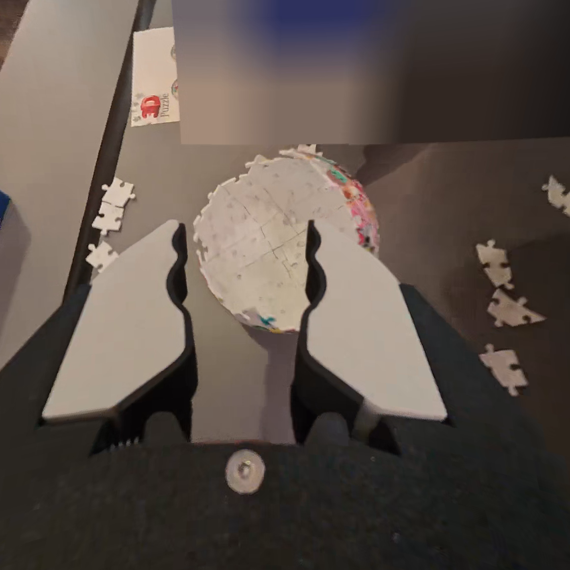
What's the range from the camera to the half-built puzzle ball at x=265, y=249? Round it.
21 cm
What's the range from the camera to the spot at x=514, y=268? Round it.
31 cm
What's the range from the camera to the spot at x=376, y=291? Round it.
9 cm
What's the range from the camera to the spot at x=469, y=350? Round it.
8 cm
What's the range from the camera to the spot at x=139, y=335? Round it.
7 cm
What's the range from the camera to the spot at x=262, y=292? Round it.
21 cm
